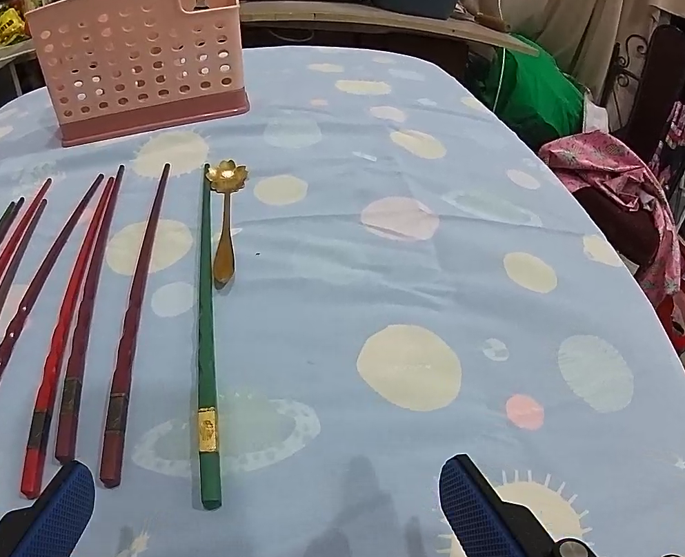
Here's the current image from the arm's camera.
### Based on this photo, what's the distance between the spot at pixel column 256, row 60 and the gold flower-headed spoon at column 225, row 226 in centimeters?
38

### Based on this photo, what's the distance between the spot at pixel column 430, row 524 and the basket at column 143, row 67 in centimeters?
38

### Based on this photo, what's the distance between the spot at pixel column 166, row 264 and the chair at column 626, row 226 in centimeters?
107

